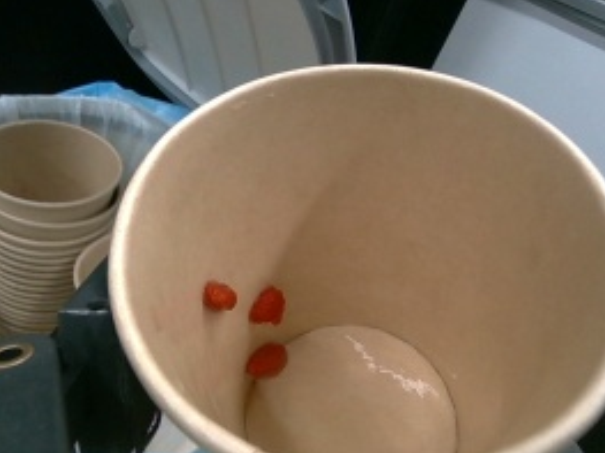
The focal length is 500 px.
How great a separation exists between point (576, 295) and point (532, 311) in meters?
0.013

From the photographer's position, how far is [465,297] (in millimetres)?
117

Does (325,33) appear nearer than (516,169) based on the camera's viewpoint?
No

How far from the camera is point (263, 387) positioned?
140 mm

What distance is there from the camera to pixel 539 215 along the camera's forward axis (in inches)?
3.41

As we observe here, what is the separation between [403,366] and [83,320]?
3.89 inches

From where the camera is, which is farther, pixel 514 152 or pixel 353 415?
pixel 353 415

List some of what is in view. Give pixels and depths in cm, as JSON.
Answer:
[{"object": "cup", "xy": [378, 277], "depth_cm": 14.2}]

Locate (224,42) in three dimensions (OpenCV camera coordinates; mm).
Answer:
(-38, -89, 239)

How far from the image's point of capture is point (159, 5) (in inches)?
10.08

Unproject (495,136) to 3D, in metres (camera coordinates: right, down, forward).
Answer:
(0.035, -0.016, 0.090)

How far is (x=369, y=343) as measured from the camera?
154 millimetres

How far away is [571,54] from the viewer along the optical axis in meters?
1.316

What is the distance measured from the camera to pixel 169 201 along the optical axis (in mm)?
83

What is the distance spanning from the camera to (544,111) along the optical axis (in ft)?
4.576

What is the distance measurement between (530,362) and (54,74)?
0.850 metres

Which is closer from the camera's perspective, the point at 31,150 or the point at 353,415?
the point at 353,415

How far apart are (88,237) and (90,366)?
0.212 metres
